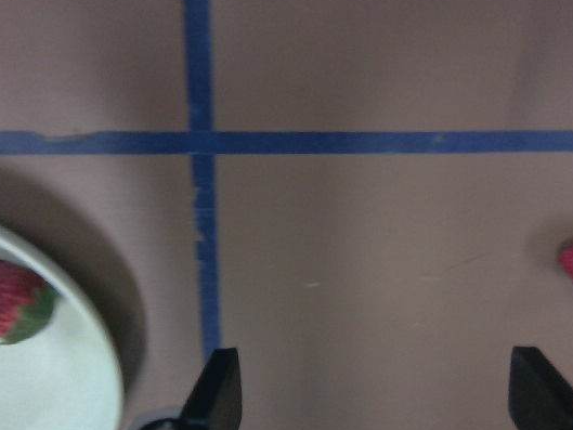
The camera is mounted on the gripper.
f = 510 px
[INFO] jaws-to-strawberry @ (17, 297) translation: 5.5 inches to the left, then 0.3 inches up, then 1.6 inches forward.
